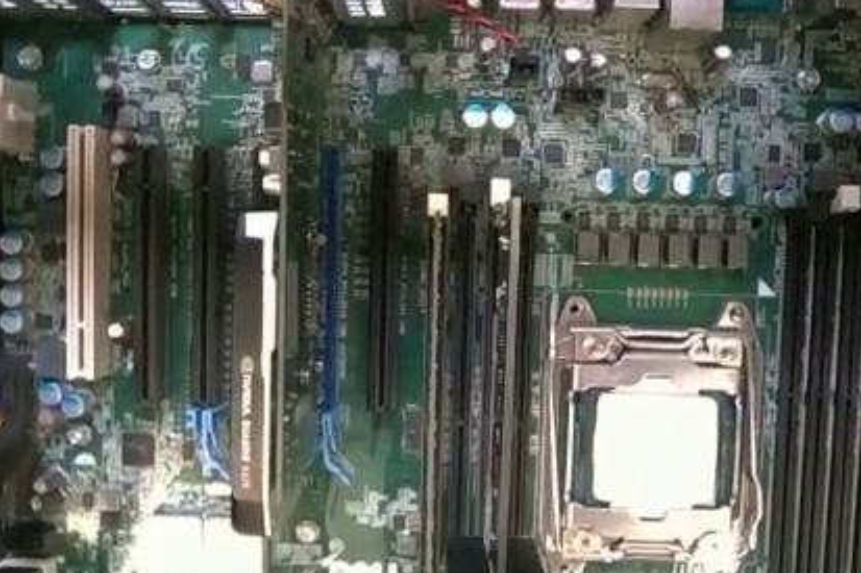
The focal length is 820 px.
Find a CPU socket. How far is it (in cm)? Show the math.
Pixel: (651, 415)
Edge pixels: (652, 328), (652, 559)
Apparent size = 559 - 328 = 231 px
Actual size ≈ 8.2 cm
Depth = focal length * actual size / apparent size = 820 * 8.2 / 231 = 29.1 cm
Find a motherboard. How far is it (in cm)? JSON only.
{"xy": [359, 296], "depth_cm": 28.9}
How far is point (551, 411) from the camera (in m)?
0.288
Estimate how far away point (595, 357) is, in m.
0.284
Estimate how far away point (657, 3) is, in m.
0.255
